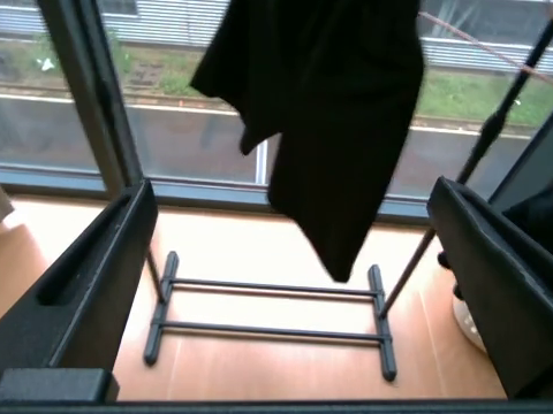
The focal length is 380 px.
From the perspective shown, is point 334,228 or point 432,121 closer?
point 334,228

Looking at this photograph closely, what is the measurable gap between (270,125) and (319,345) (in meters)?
0.804

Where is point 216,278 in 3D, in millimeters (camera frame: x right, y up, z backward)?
(-223, -260, -1369)

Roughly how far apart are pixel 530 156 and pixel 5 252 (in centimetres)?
197.8

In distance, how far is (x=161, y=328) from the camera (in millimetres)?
1216

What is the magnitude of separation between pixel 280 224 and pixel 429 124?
676 mm

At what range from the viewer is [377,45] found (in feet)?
1.479

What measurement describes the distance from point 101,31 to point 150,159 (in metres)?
0.532

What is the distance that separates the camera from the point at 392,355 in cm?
118.0

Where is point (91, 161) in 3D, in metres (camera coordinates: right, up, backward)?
(-0.774, 0.192, -1.542)

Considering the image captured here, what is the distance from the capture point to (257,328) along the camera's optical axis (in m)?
1.231

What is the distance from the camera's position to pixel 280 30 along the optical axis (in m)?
0.577

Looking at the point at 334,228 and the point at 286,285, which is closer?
the point at 334,228

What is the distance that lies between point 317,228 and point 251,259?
74.6 centimetres

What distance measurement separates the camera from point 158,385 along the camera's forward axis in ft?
3.656

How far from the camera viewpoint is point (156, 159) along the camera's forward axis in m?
1.521

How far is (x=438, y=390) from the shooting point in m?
1.155

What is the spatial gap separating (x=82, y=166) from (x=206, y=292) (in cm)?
78.3

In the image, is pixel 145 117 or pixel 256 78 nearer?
pixel 256 78

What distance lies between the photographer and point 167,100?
1.304 meters

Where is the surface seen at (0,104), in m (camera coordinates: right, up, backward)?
(-1.010, 0.378, -1.333)
